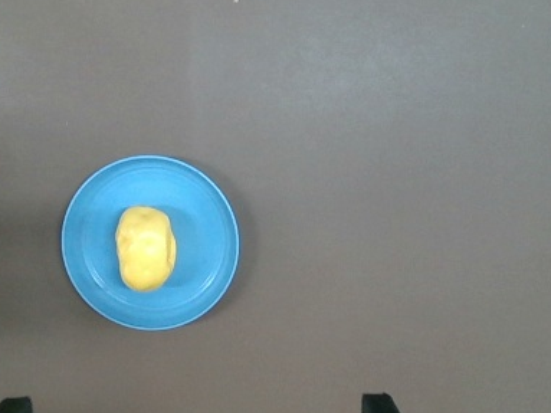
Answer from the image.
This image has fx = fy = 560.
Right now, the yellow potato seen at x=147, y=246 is 42.8 cm from the gripper tips.
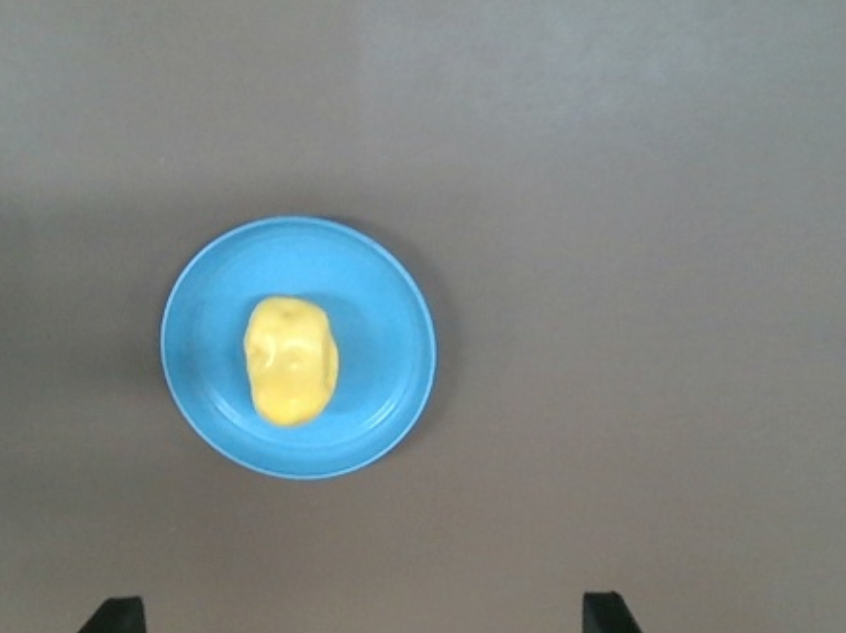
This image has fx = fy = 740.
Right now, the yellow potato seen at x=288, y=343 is 34.8 cm from the gripper tips.
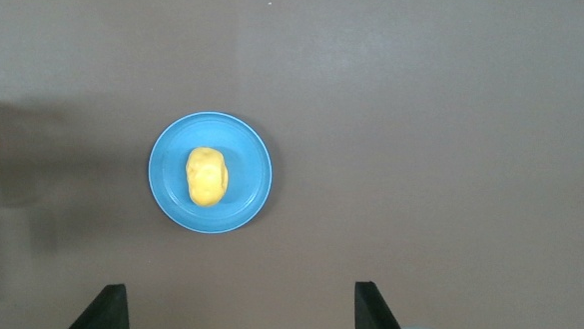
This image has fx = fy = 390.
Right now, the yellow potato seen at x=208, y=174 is 42.7 cm from the gripper tips.
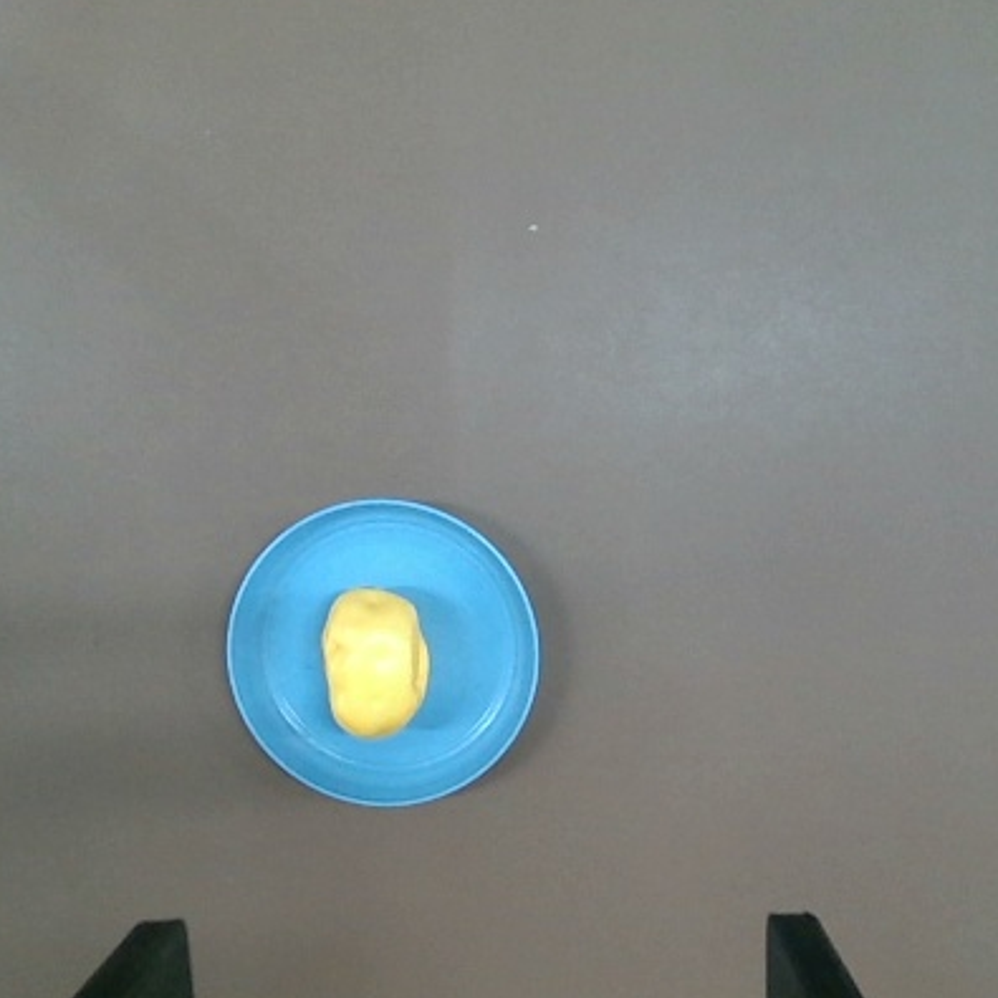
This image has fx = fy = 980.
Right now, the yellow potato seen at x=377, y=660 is 43.0 cm from the gripper tips.
